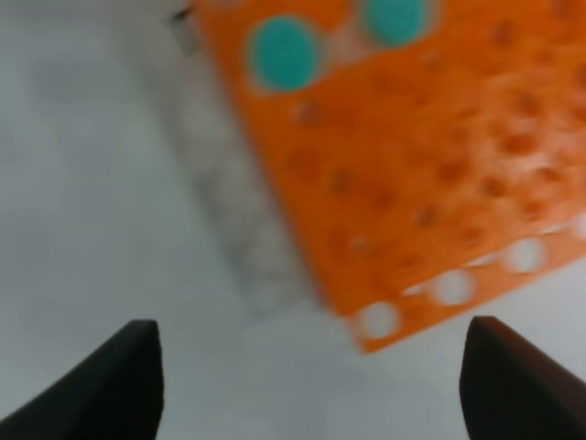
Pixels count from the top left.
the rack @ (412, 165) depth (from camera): 10 inches.
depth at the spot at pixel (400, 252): 10 inches.
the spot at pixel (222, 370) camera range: 11 inches.
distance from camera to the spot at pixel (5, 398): 11 inches.
